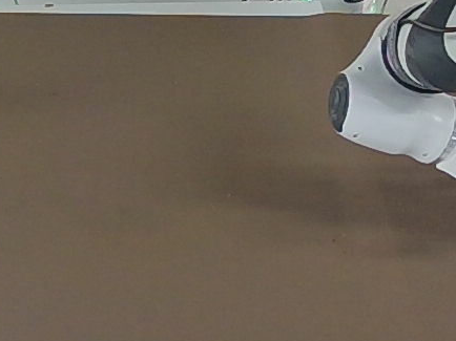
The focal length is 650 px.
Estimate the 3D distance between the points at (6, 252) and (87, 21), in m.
0.49
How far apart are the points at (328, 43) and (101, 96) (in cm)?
43.8
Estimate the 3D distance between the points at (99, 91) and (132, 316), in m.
0.41
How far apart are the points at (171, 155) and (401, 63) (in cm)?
42.7
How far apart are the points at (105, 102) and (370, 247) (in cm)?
48.6
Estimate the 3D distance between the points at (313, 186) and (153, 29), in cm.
42.2
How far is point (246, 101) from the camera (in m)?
1.13
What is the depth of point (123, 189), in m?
1.02
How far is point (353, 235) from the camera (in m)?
0.97
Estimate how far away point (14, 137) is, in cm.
107.2
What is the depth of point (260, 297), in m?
0.92
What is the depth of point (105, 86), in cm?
113.9
